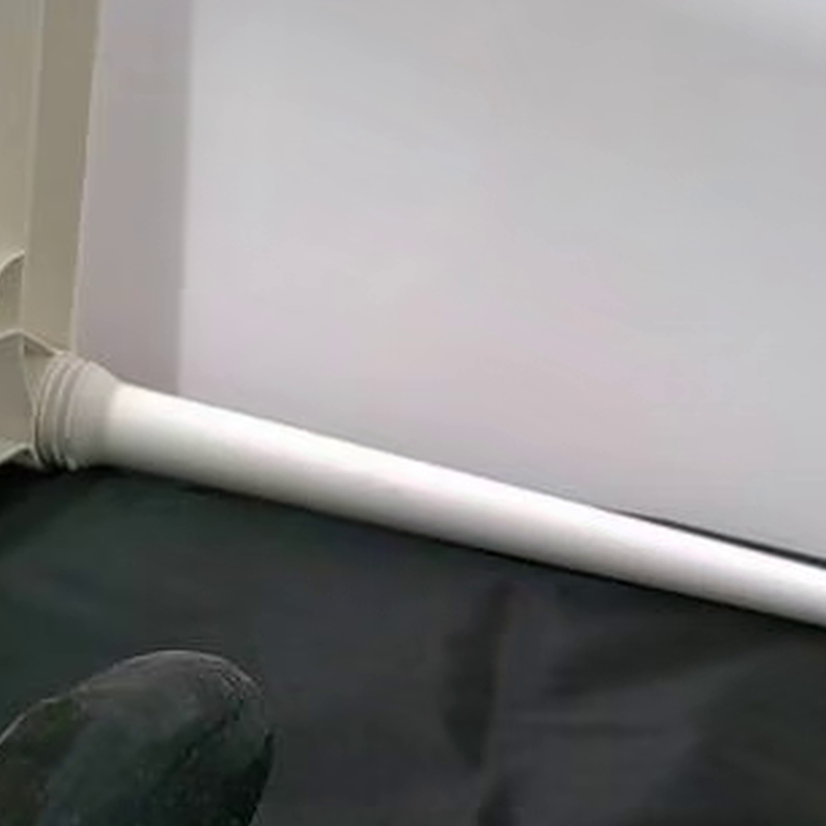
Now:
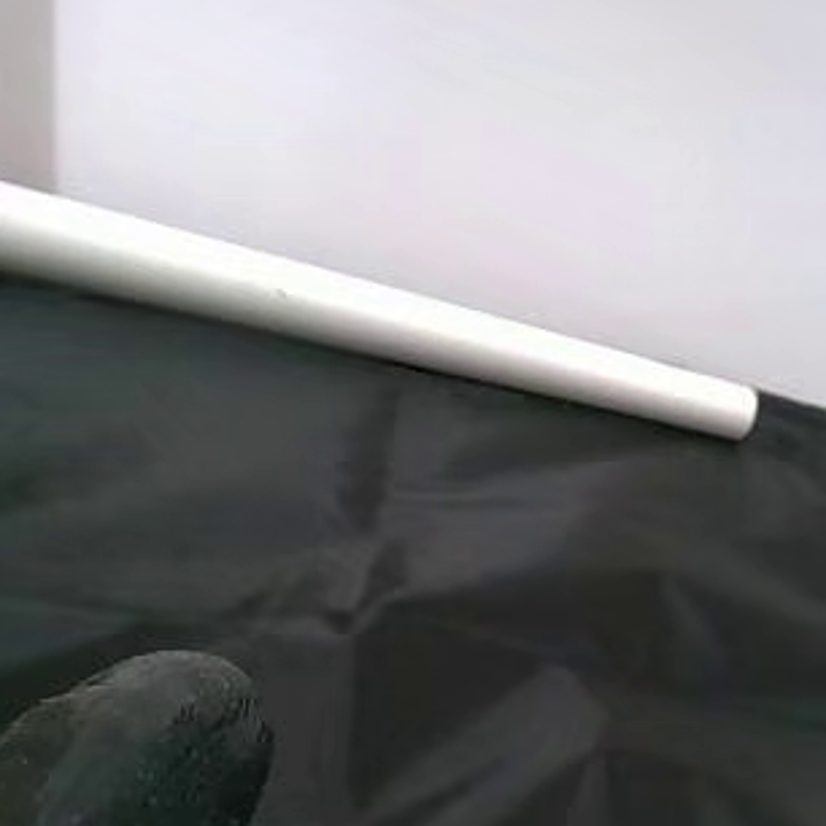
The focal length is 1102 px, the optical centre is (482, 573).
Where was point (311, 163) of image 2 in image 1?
[423, 350]
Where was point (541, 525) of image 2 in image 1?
[650, 751]
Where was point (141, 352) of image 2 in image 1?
[254, 552]
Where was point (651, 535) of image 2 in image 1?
[764, 761]
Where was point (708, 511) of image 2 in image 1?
[822, 727]
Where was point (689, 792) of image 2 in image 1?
out of view
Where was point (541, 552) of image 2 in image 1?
[651, 787]
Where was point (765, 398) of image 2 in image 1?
out of view
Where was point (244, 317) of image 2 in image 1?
[354, 513]
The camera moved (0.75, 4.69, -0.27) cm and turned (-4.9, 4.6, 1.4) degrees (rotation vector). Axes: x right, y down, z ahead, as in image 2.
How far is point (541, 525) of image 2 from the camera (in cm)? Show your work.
Same point in image 1: (650, 751)
Lens distortion: small
Corrected for the turn = (650, 751) rotated by (4.9, -4.6, -1.4) degrees = (562, 651)
Shift in y = 651 - 525 = 126 px
Pixels from centre = 651 - 573 = 78 px
Depth = (focal length * move down - pixels from centre * move ahead) / shift = (1102 * 4.69 - 78 * (-0.27)) / 126 = (5168.38 - (-21.06)) / 126 = 5189.44 / 126 = 41.2 cm
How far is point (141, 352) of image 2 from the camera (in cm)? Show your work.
Same point in image 1: (254, 552)
Lens distortion: small
Corrected for the turn = (254, 552) rotated by (4.9, -4.6, -1.4) degrees = (157, 463)
Shift in y = 463 - 352 = 111 px
Pixels from centre = 463 - 573 = -110 px
Depth = (focal length * move down - pixels from centre * move ahead) / shift = (1102 * 4.69 - (-110) * (-0.27)) / 111 = (5168.38 - 29.7) / 111 = 5138.68 / 111 = 46.3 cm
